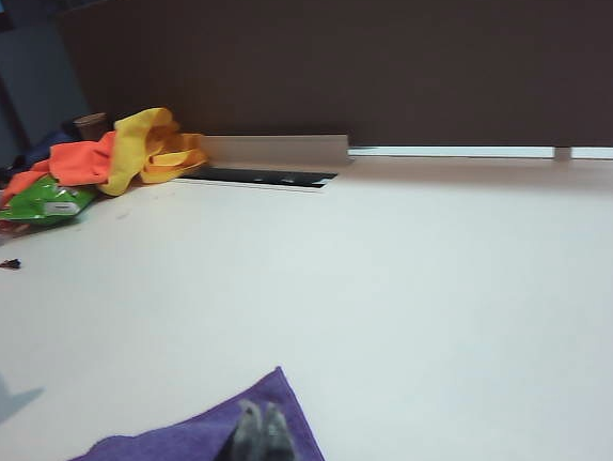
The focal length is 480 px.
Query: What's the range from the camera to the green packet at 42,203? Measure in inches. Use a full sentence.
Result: Relative to the camera, the green packet at 42,203 sits at a depth of 33.2 inches.
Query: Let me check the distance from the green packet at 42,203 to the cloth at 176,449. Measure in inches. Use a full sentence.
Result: The distance of the green packet at 42,203 from the cloth at 176,449 is about 26.0 inches.
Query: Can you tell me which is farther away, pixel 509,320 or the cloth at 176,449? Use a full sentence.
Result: Comparing how far pixel 509,320 and the cloth at 176,449 are from the camera, the farther is pixel 509,320.
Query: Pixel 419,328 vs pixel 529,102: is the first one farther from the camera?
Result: no
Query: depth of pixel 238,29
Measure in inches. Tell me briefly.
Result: The distance between the lens and pixel 238,29 is 33.1 inches.
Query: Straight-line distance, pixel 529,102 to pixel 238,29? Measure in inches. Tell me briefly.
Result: The Euclidean distance from pixel 529,102 to pixel 238,29 measures 19.3 inches.
